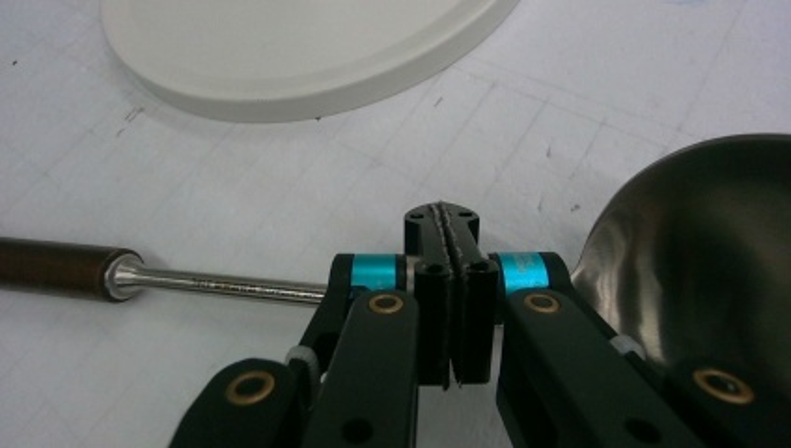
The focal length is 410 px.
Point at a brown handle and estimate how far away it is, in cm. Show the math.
Location: (45, 266)
Edges: (63, 294), (68, 246)
Span in pixels = sqrt((68 - 63)^2 + (294 - 246)^2) = 48 px
Real span ≈ 1.5 cm
Distance = focal length * real span / span in pixels = 410 * 1.5 / 48 = 12.8 cm
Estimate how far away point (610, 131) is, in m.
0.128
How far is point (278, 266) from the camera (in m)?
0.128
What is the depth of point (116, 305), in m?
0.133
